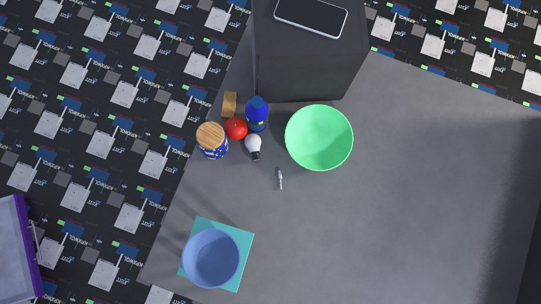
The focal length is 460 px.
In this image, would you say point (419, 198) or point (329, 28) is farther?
point (419, 198)

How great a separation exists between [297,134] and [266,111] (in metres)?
0.16

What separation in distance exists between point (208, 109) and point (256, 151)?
1087 millimetres

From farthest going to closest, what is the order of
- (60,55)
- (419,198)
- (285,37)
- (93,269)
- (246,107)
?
(60,55) > (93,269) > (419,198) > (246,107) > (285,37)

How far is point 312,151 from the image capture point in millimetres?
1292

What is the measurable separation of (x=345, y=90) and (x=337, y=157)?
0.19 metres

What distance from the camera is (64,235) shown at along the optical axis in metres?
2.13

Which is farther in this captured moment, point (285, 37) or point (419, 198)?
point (419, 198)

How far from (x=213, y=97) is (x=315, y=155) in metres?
1.13

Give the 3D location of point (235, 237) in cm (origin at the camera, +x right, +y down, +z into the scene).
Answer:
(-7.3, 17.7, 94.9)

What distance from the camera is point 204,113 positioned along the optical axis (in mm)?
2282

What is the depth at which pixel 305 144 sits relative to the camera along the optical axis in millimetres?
1296

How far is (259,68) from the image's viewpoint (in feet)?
3.51

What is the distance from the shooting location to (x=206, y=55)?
7.711 ft

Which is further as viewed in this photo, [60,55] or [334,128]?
[60,55]

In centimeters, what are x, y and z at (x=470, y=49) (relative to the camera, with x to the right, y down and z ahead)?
(105.5, -53.9, 241.4)

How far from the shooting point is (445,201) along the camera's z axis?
1.28m

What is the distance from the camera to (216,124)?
1.17m

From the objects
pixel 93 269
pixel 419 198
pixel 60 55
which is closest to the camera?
pixel 419 198

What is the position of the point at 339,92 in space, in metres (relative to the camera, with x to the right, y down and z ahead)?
(0.190, -0.165, 1.268)

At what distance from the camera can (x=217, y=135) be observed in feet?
3.82

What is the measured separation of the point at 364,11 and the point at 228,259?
24.61 inches

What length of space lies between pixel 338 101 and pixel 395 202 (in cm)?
32.8
